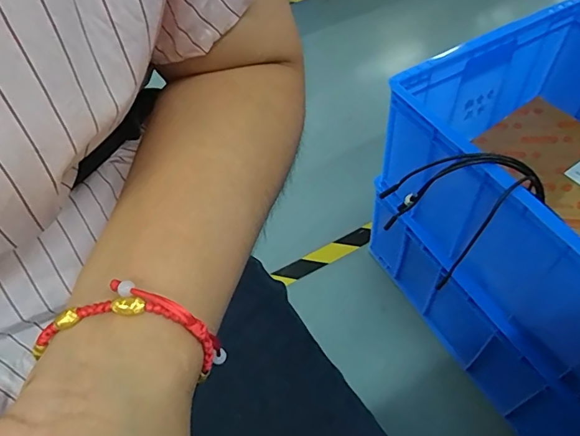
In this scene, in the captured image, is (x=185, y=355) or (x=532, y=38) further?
(x=532, y=38)

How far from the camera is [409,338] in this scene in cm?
91.3

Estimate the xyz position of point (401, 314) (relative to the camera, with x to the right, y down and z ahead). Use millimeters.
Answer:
(228, 197, 946)

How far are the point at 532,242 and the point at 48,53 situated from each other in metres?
0.578

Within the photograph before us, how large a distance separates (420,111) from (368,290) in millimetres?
462

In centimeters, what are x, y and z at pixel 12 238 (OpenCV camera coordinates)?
(-11.5, 0.9, 19.2)

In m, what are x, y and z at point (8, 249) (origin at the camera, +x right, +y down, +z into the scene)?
(-0.119, 0.013, 0.194)

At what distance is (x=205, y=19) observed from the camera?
223 millimetres

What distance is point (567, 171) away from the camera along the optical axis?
0.767m

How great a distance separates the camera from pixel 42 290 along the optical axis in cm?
24.5

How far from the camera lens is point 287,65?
0.280 meters

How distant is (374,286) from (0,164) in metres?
0.893

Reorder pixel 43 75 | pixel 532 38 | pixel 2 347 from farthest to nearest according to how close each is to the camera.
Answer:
pixel 532 38, pixel 2 347, pixel 43 75

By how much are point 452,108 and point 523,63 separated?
15.2 centimetres

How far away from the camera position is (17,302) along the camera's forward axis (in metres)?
0.238

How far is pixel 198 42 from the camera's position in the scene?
233 millimetres

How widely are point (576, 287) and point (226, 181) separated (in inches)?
20.24

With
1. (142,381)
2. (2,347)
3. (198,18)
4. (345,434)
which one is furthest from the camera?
(345,434)

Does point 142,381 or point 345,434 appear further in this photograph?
point 345,434

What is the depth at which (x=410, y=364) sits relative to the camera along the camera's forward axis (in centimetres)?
88.2

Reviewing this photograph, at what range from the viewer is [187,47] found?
0.236 metres

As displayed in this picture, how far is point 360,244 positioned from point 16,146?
3.033 ft
